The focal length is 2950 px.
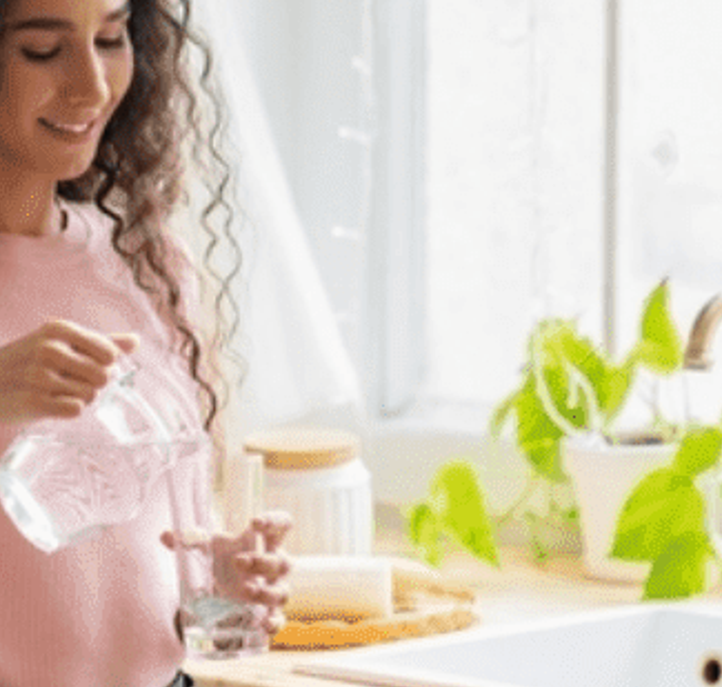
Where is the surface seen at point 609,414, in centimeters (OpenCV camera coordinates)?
(27, 8, 319)

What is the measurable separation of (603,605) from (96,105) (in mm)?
1006

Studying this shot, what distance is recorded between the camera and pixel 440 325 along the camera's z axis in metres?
3.48

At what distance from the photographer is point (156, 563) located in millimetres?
2270

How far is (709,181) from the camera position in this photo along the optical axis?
322cm

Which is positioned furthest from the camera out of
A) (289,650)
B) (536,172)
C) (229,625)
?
(536,172)

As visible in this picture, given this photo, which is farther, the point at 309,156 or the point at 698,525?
the point at 309,156

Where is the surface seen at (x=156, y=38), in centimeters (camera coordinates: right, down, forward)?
(-16, -25, 237)

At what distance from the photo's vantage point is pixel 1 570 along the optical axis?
219cm

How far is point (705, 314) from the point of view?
280 cm

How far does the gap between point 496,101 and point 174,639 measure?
1.27 m

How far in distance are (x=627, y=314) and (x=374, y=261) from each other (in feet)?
1.17

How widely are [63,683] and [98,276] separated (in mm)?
331

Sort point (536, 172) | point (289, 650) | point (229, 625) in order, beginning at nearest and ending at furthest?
point (229, 625), point (289, 650), point (536, 172)

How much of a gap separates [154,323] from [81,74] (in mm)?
248

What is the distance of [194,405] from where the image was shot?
7.76ft

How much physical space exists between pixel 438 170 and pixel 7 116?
1317 millimetres

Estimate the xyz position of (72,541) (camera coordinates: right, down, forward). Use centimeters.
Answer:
(-21, 14, 209)

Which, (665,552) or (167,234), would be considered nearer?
(167,234)

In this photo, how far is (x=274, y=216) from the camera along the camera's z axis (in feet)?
11.0

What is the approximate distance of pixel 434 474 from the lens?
11.3 ft

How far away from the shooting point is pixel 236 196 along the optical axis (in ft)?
10.7

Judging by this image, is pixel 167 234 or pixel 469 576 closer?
pixel 167 234
